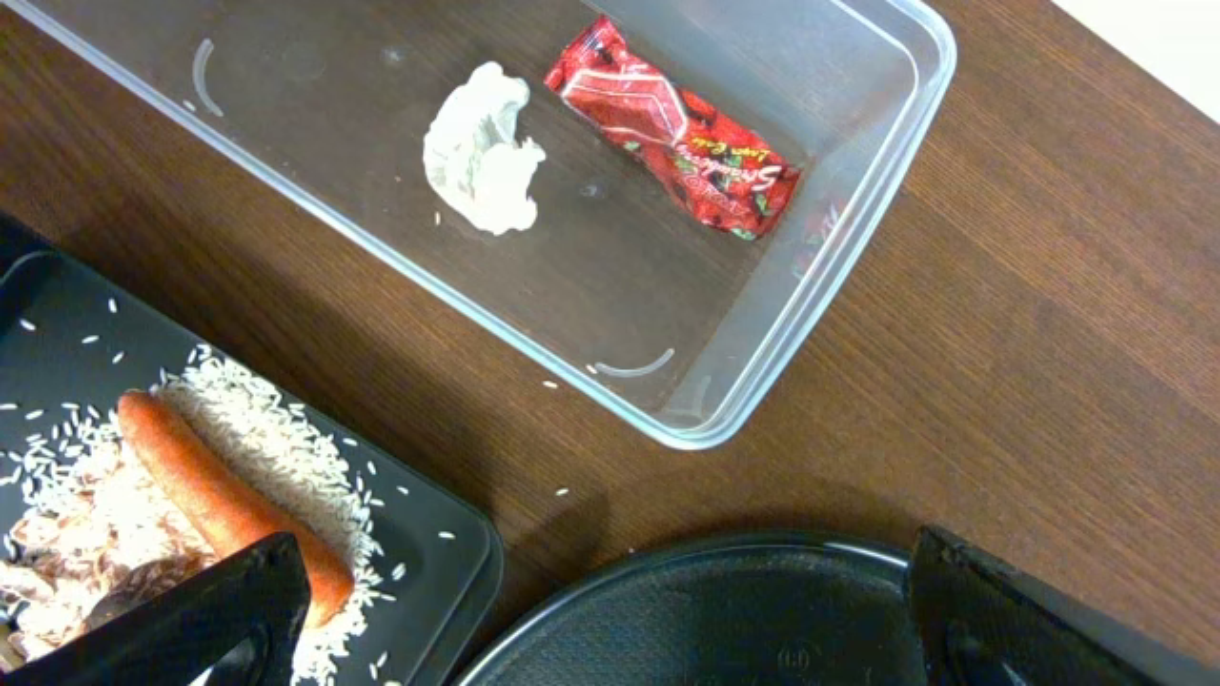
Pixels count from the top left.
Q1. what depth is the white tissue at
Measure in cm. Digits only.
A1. 27.1

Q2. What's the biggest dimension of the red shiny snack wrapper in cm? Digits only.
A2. 13.4

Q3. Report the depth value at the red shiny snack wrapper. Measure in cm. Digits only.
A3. 30.4

